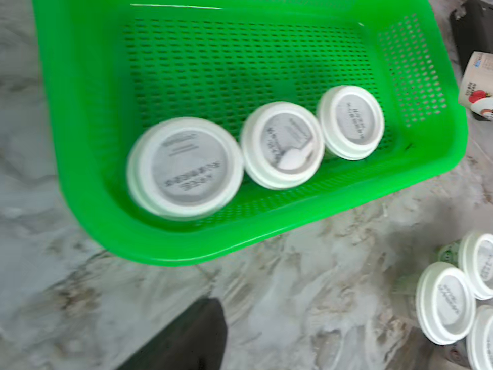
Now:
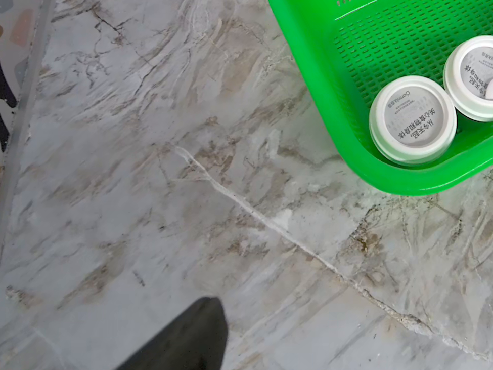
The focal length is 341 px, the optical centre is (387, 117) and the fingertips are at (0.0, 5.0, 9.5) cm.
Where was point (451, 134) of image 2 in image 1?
[228, 197]
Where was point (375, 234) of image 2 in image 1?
[93, 287]
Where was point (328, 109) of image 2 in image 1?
[67, 122]
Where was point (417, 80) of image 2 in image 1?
[209, 127]
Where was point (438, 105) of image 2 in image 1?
[225, 160]
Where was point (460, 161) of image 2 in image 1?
[228, 230]
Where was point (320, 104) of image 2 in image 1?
[57, 111]
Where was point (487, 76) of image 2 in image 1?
[286, 144]
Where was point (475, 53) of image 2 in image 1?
[283, 118]
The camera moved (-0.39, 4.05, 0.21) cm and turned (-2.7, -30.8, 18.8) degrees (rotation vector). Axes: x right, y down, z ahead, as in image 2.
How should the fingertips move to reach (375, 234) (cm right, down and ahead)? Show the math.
Same point in image 1: (93, 287)
Lens distortion: small
With the camera's turn undone = (93, 287) rotated by (2.7, 30.8, -18.8) degrees = (376, 276)
Parallax in y = 276 - 234 = 42 px
Pixels from centre = 276 - 117 = 159 px
Depth = (focal length · move down - pixels from centre · move ahead) / parallax = (341 · 4.05 - 159 · 0.21) / 42 = (1381.05 - 33.39) / 42 = 1347.66 / 42 = 32.1 cm
Right of the camera ≈ -1.1 cm
Down from the camera ≈ 10.2 cm
Offset = (right, down, depth) - fingertips = (-1.1, 10.2, 32.1) - (0.0, 5.0, 9.5) = (-1.1, 5.2, 22.6) cm
Between the fingers? no
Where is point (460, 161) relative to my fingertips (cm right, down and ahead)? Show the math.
Same point in image 1: (228, 230)
Lens distortion: small
With the camera's turn undone = (228, 230) rotated by (2.7, 30.8, -18.8) degrees = (457, 218)
Parallax in y = 218 - 161 = 57 px
Pixels from centre = 218 - 117 = 101 px
Depth = (focal length · move down - pixels from centre · move ahead) / parallax = (341 · 4.05 - 101 · 0.21) / 57 = (1381.05 - 21.21) / 57 = 1359.84 / 57 = 23.9 cm
Right of the camera ≈ 5.1 cm
Down from the camera ≈ 2.8 cm
Offset = (right, down, depth) - fingertips = (5.1, 2.8, 23.9) - (0.0, 5.0, 9.5) = (5.1, -2.2, 14.4) cm
Between the fingers? no
